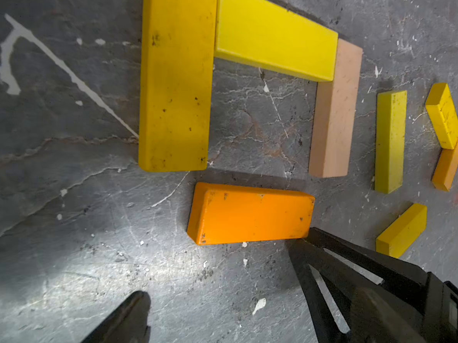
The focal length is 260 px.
At its longest, the bright yellow block at column 390, row 101 measures roughly 0.087 m.
Ranking the bright yellow block at column 390, row 101 and the orange block at column 236, row 213 by depth, the farther comes out as the bright yellow block.
The orange block at column 236, row 213 measures 0.029 m across.
